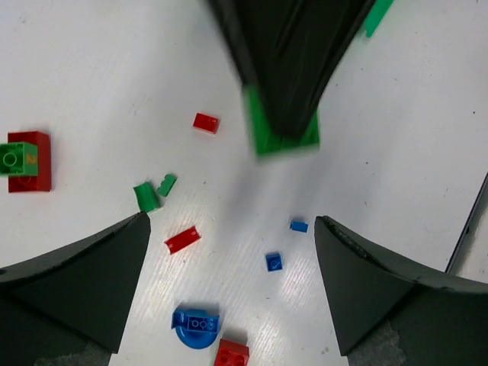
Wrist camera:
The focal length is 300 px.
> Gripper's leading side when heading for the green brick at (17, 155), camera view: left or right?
Left
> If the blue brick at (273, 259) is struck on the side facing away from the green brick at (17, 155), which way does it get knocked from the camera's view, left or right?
Left
